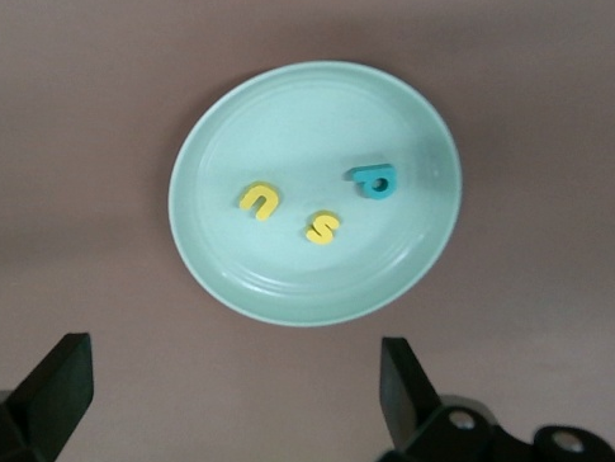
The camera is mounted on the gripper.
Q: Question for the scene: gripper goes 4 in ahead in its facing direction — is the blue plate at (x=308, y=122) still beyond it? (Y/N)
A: Y
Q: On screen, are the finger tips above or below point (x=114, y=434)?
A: Above
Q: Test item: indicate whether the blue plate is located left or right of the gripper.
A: Right
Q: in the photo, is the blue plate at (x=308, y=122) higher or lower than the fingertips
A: Higher
